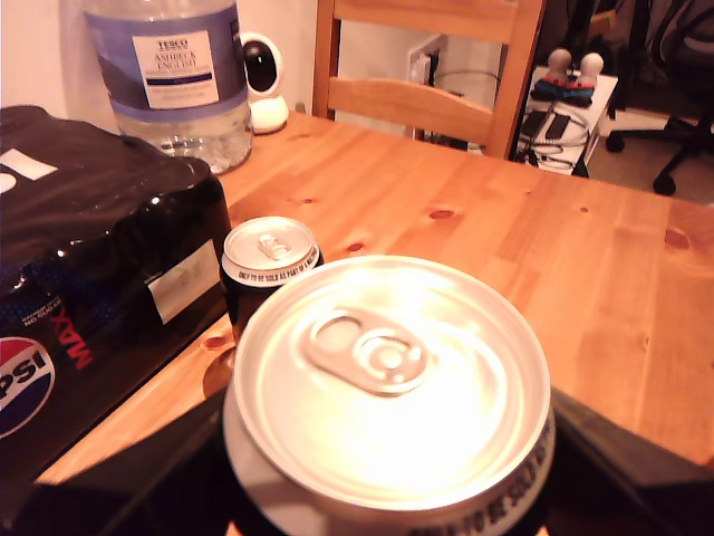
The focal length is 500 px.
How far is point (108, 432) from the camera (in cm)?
33.5
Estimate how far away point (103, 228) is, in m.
0.312
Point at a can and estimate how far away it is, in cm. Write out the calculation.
Position in the image: (269, 250)
Endpoints: (225, 293), (302, 224)
Apparent span = √((302 - 225)² + (293 - 224)²) = 103 px
Real span ≈ 6.5 cm
Depth = focal length × real span / apparent span = 500 × 6.5 / 103 = 31.6 cm
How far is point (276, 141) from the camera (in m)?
0.678
